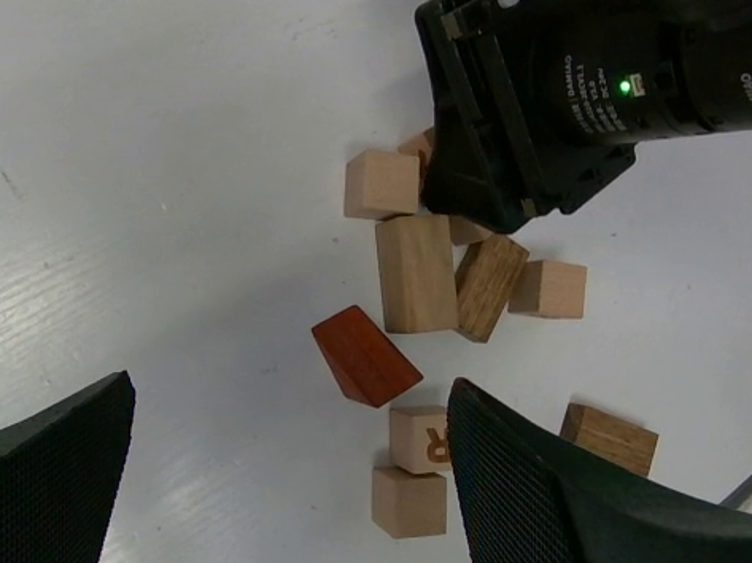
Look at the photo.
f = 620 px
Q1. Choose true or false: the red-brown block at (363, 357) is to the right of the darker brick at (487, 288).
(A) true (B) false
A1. B

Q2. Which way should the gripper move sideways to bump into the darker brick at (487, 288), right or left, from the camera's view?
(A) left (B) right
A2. B

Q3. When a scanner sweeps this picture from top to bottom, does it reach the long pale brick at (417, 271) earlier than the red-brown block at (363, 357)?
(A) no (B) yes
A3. B

